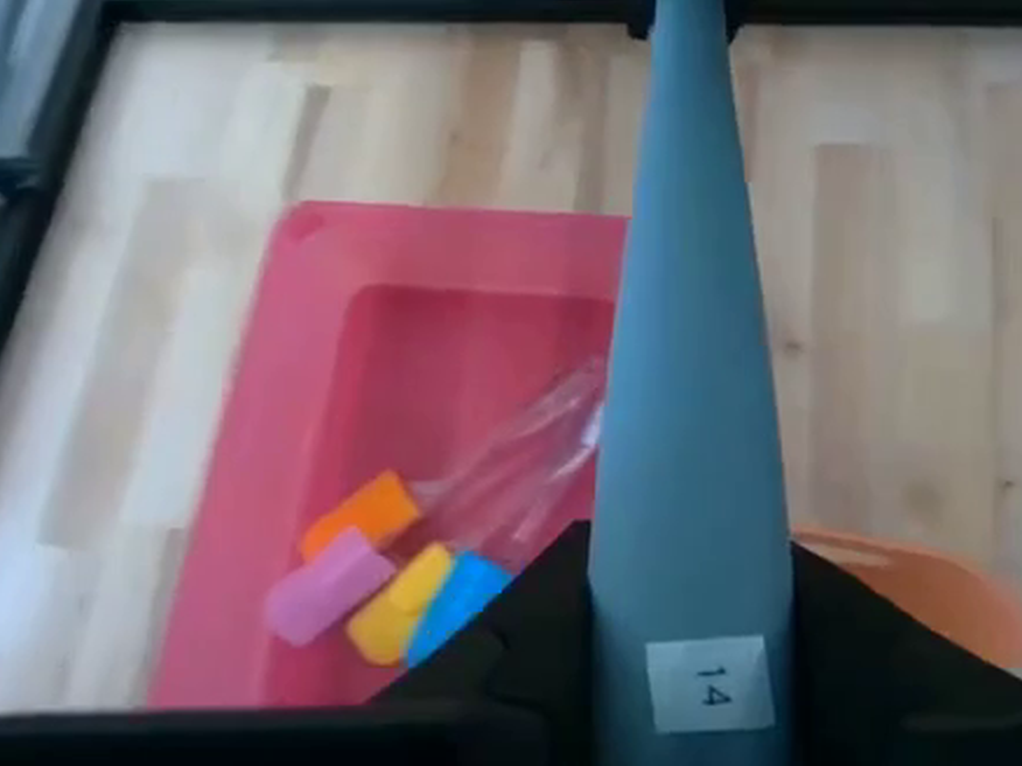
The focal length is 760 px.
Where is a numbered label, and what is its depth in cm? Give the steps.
Pixel: (705, 673)
Opposite edges: (651, 690), (767, 681)
Size in the image = sqrt((767 - 651)**2 + (690 - 681)**2) = 116 px
Physical size ~ 1.2 cm
Depth = focal length * physical size / size in the image = 760 * 1.2 / 116 = 7.9 cm
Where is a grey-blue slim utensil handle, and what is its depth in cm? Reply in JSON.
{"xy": [691, 566], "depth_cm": 7.9}
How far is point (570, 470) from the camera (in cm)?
37.6
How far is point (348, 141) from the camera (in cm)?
44.9
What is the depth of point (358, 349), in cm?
40.8
